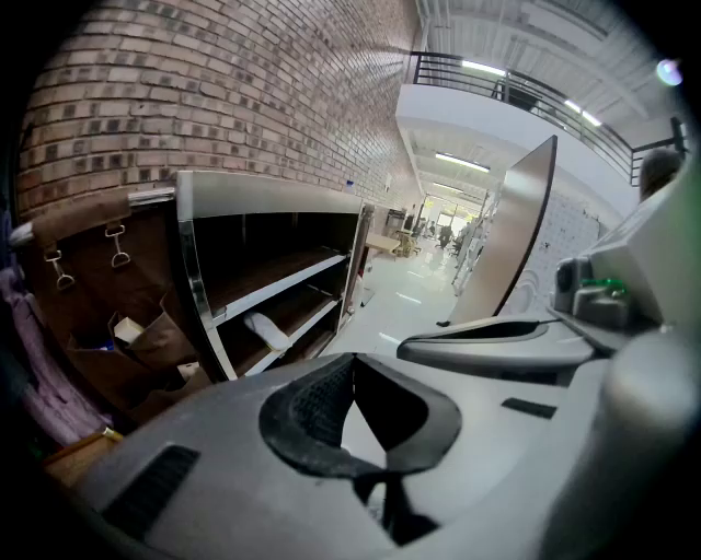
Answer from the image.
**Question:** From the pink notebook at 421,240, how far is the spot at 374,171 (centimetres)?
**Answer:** pink notebook not visible

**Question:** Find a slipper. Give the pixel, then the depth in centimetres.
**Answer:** 267,329, 66.2 centimetres

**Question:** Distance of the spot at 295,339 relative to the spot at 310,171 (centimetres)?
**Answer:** ~107.9 centimetres

